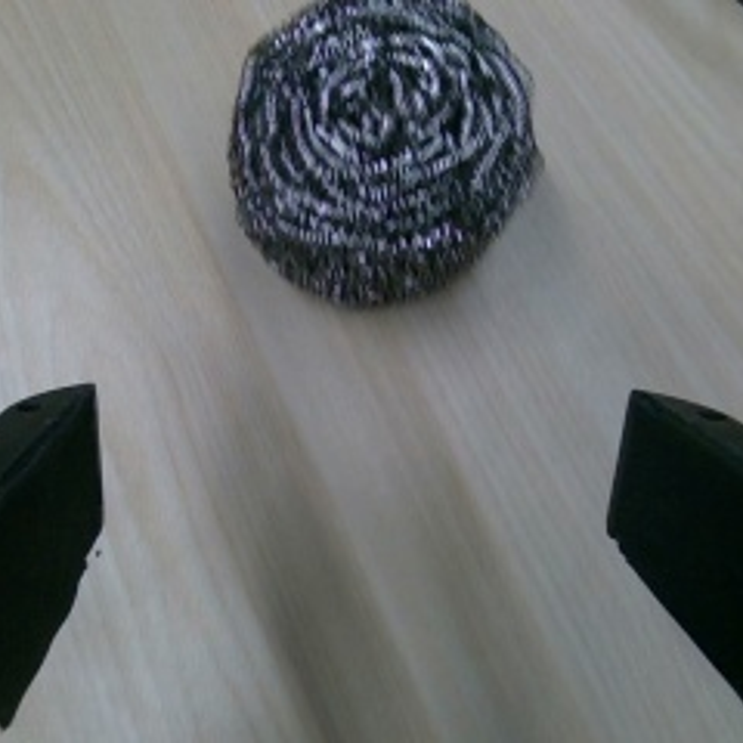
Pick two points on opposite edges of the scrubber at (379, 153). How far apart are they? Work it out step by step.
Real span ≈ 5.5 cm
Endpoints: (230, 153), (537, 153)
Span in pixels = 537 - 230 = 307 px
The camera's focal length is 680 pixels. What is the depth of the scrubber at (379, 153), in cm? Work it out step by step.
Distance = focal length × real span / span in pixels = 680 × 5.5 / 307 = 12.2 cm
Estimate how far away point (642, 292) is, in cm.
14.7
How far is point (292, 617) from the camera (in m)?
0.139
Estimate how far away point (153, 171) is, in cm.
15.9
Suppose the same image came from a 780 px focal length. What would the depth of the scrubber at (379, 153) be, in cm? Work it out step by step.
Distance = focal length × real span / span in pixels = 780 × 5.5 / 307 = 14.0 cm
